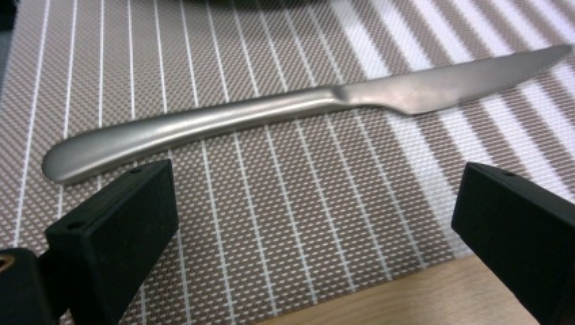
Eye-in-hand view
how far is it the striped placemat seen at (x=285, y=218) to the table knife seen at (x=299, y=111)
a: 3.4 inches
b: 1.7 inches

b

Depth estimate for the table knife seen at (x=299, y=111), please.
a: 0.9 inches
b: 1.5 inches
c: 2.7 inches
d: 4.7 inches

d

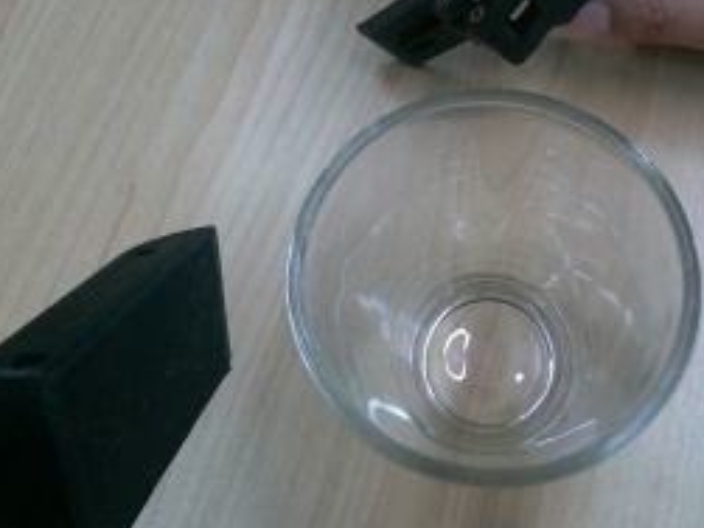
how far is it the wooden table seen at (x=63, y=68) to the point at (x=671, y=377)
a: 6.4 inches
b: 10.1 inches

b

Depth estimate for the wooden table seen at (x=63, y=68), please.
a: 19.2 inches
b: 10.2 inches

b

